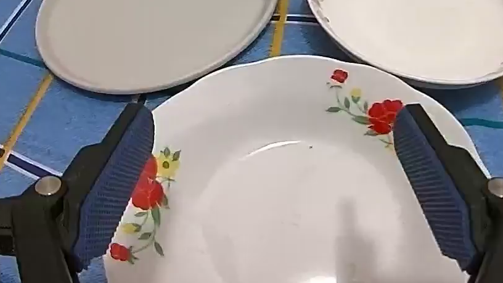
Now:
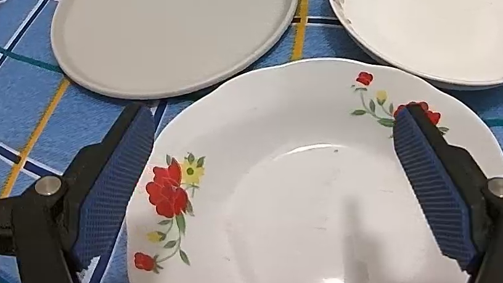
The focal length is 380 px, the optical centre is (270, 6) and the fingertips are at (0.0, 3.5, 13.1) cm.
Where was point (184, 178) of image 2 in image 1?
[160, 171]
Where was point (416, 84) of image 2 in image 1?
[391, 83]
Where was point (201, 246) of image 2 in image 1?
[176, 239]
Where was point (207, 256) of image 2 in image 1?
[181, 249]
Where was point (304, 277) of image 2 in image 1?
[282, 273]
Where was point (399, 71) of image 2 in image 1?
[375, 69]
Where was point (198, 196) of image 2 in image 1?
[173, 189]
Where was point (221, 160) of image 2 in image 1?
[197, 155]
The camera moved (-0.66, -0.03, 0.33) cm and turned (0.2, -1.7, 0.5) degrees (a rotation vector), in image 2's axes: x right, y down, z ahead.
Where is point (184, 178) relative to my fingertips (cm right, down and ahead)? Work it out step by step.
In image 1: (160, 171)
Lens distortion: too large to triangulate
Depth ≈ 16.3 cm
Right of the camera ≈ -4.1 cm
Down from the camera ≈ 8.1 cm
From the fingertips = (right, down, depth) − fingertips = (-4.1, 8.1, 16.3) − (0.0, 3.5, 13.1) = (-4.1, 4.6, 3.2) cm
Would closing now pinch that exact spot? no
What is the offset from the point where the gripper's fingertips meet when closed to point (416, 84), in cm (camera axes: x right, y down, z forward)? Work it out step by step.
In image 1: (391, 83)
Lens distortion: too large to triangulate
Depth ≈ 18.8 cm
Right of the camera ≈ 7.7 cm
Down from the camera ≈ 4.1 cm
From the fingertips = (right, down, depth) − fingertips = (7.7, 4.1, 18.8) − (0.0, 3.5, 13.1) = (7.7, 0.6, 5.7) cm
Would closing now pinch that exact spot? no
